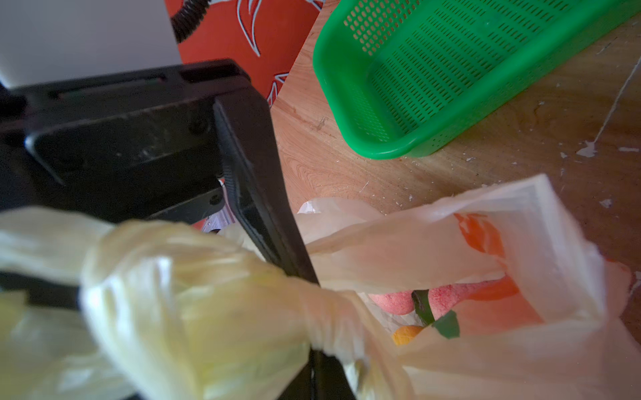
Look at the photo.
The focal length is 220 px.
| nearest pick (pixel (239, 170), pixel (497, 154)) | pixel (239, 170) |
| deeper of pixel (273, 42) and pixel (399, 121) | pixel (273, 42) |
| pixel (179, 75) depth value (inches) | 3.2 |
